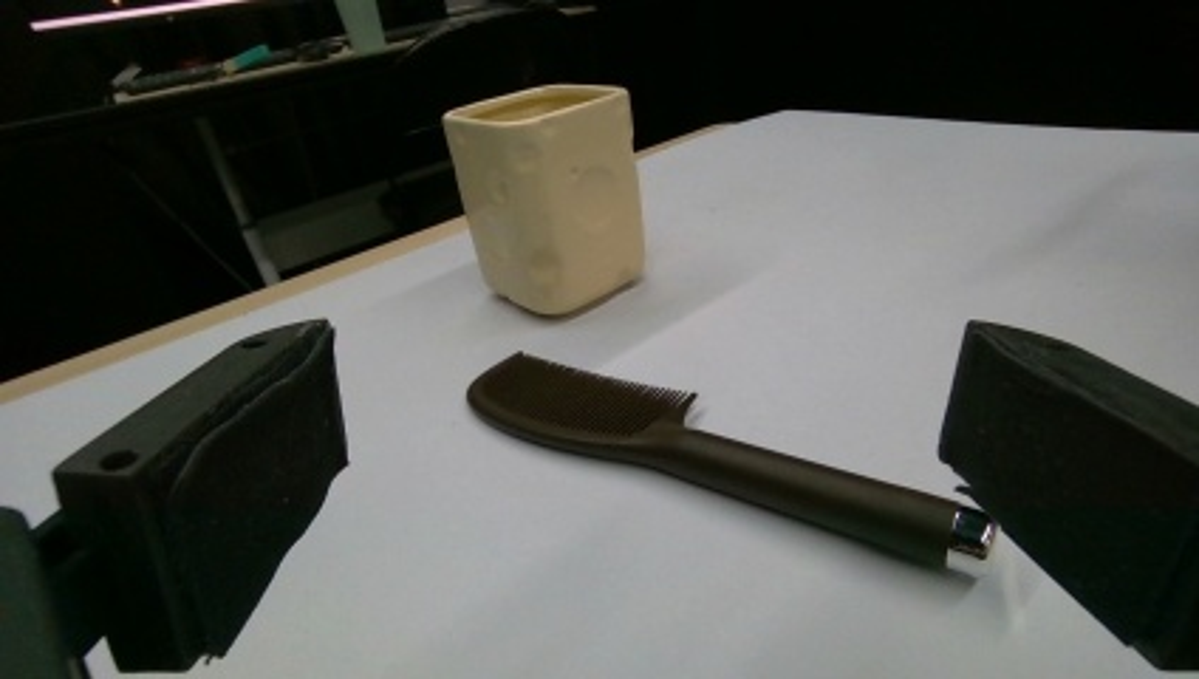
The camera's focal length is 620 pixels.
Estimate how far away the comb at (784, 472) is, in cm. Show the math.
Actual size ≈ 21.1 cm
Edges: (478, 376), (993, 539)
Size in pixels = sqrt((993 - 478)^2 + (539 - 376)^2) = 540 px
Distance from the camera = focal length * actual size / size in pixels = 620 * 21.1 / 540 = 24.2 cm
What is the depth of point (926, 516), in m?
0.17
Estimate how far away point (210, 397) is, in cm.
6.8
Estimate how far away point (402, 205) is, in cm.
133.5
